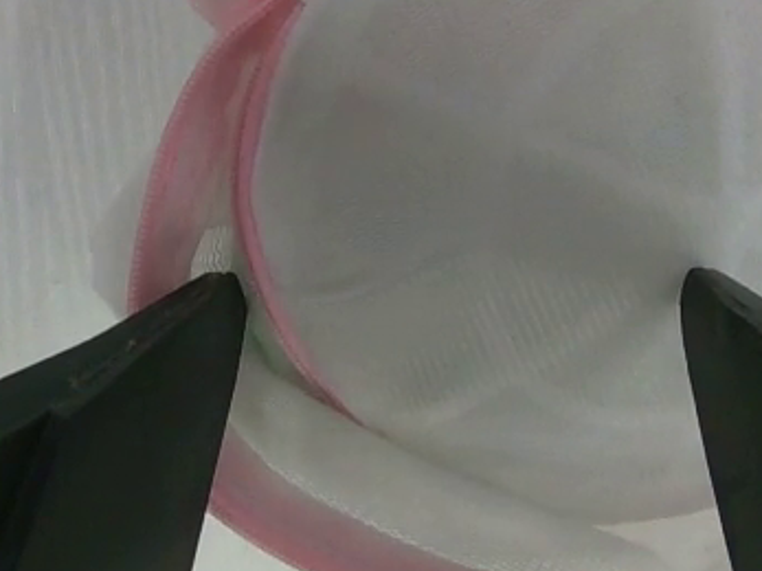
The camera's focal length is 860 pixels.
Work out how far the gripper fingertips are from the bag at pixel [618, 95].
Something like 1.7in.

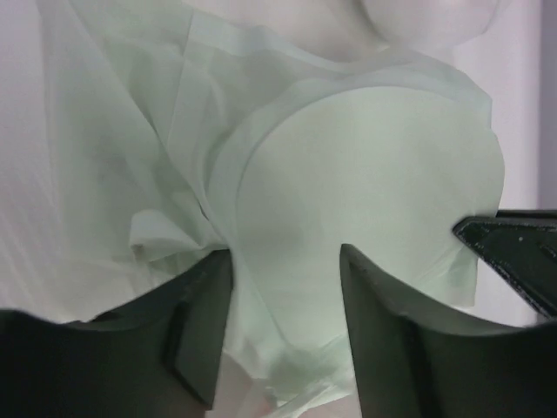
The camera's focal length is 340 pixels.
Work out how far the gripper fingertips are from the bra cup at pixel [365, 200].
Something like 1.7in.

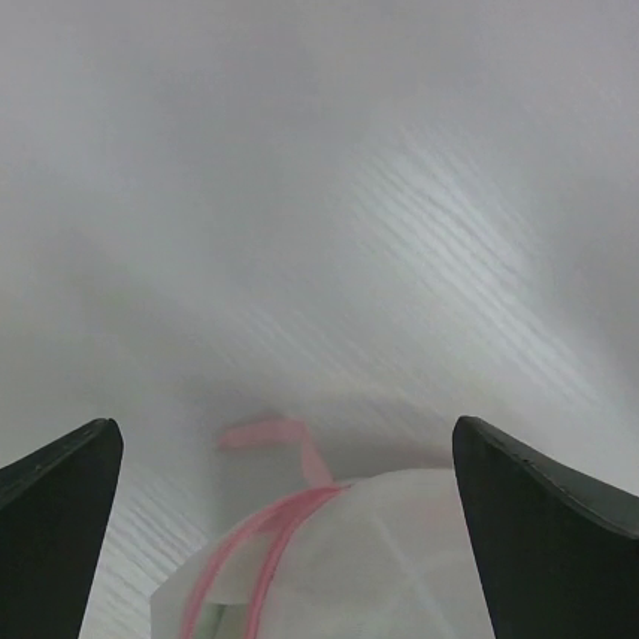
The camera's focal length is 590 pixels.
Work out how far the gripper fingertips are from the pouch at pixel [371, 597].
Something like 3.2in.

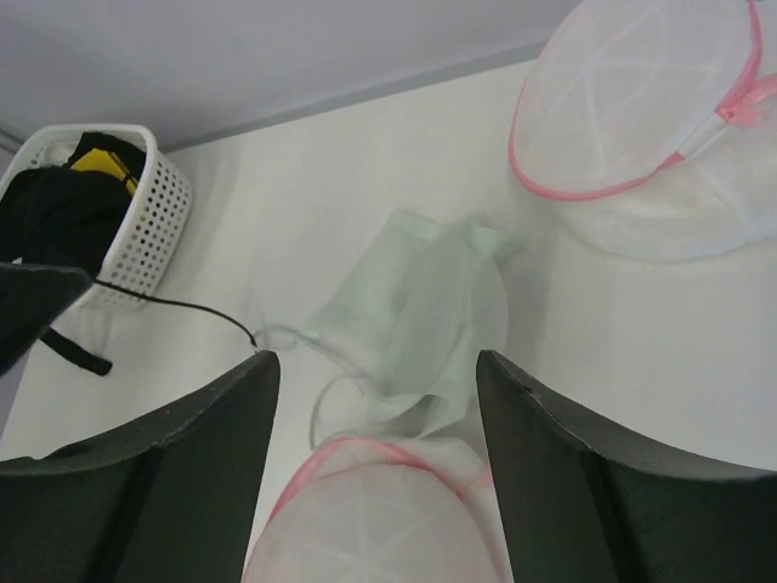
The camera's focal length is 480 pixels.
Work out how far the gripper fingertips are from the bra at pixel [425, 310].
Something like 10.2in.

